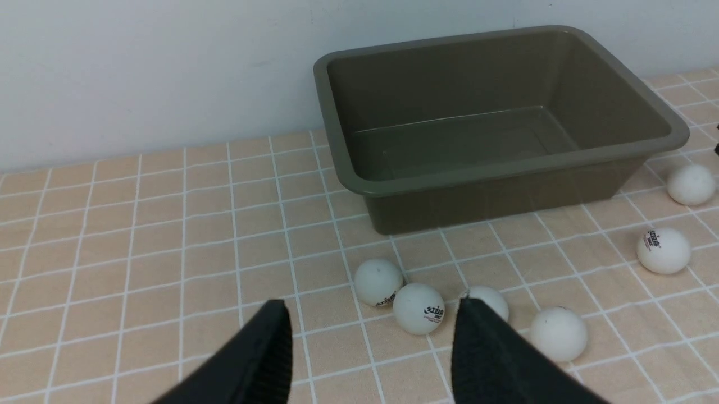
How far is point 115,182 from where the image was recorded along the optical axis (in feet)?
1.784

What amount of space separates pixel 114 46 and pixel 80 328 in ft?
0.887

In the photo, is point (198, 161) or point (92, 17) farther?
point (198, 161)

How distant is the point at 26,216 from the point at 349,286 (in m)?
0.338

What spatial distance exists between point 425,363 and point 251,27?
0.364 meters

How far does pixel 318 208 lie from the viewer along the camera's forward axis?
0.507m

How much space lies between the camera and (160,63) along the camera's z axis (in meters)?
0.520

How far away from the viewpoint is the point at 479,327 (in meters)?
0.099

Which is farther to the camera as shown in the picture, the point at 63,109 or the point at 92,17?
the point at 63,109

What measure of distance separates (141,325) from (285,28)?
12.45 inches

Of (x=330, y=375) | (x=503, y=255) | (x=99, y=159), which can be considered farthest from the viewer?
(x=99, y=159)

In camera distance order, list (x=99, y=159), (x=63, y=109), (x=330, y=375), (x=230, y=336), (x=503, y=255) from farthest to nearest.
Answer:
1. (x=99, y=159)
2. (x=63, y=109)
3. (x=503, y=255)
4. (x=230, y=336)
5. (x=330, y=375)

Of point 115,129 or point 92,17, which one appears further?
point 115,129

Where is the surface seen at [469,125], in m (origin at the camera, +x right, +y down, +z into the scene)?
(0.126, -0.097, 0.592)

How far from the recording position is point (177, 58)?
0.520m

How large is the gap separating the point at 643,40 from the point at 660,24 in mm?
24

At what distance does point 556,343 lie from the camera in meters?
0.361

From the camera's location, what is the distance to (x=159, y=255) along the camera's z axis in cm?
46.9

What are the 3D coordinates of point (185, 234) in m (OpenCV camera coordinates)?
(-0.169, 0.025, 0.488)

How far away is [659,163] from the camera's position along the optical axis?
0.539 meters

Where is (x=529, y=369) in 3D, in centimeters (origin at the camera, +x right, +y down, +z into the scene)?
(2.8, 2.7, 8.5)

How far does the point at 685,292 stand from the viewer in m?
0.423
